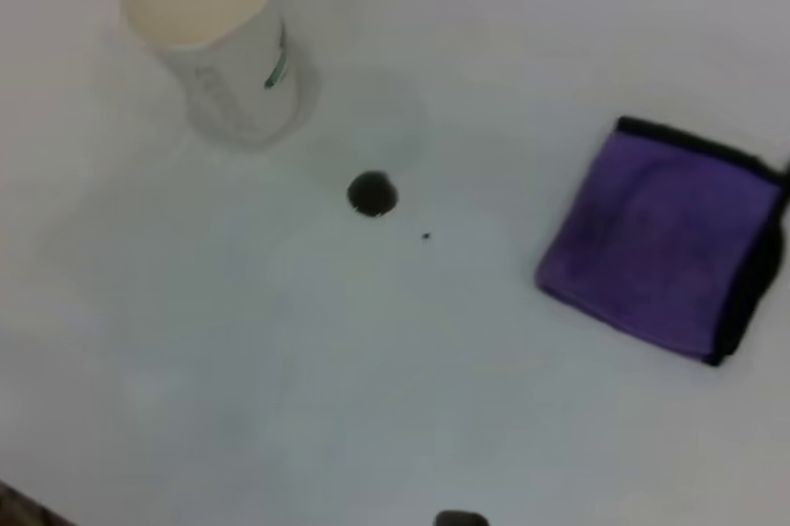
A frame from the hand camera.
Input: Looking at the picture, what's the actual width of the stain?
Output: Approx. 3.0 cm.
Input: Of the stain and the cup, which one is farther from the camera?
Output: The stain.
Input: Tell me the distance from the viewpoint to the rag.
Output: Approx. 46.9 cm.
